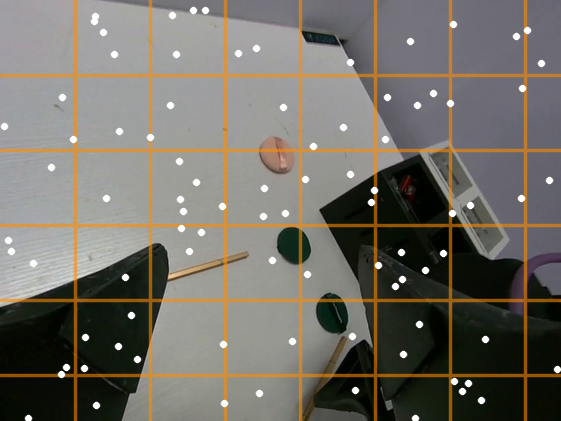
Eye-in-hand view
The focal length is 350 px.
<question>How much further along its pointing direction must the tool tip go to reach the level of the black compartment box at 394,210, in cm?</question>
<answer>19.7 centimeters</answer>
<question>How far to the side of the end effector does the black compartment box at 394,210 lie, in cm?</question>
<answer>Right 15.7 centimeters</answer>
